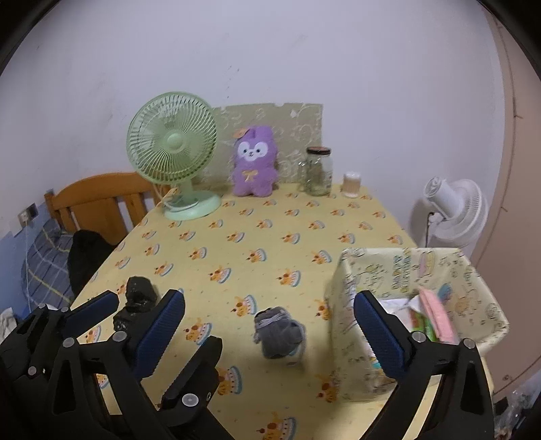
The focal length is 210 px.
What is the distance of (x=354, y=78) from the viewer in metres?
0.508

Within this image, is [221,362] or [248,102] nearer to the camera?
[221,362]

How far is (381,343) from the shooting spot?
0.075m

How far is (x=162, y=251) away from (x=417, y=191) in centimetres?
93.4

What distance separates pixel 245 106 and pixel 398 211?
2.366 ft

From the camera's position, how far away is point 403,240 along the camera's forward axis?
402 millimetres

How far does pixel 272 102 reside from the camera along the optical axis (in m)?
0.575

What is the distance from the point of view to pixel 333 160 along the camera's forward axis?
0.672m

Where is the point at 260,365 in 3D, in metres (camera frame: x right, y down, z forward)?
(-0.010, 0.156, 0.210)

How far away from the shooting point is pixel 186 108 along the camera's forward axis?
1.209 ft

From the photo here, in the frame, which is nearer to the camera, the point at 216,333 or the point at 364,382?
the point at 364,382

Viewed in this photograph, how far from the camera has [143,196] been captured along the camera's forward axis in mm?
743

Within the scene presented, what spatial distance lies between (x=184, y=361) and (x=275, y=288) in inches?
6.89

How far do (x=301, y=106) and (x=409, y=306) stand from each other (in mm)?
626

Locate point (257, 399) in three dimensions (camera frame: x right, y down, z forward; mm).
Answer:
(-13, 180, 173)

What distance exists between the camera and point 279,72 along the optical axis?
0.518 m

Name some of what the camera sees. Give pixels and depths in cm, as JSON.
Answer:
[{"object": "striped cuff", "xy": [278, 333], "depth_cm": 21.5}, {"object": "yellow cake-print tablecloth", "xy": [256, 237], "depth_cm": 44.2}]

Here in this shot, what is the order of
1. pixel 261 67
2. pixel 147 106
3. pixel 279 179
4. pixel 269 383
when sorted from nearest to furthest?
pixel 269 383, pixel 147 106, pixel 261 67, pixel 279 179
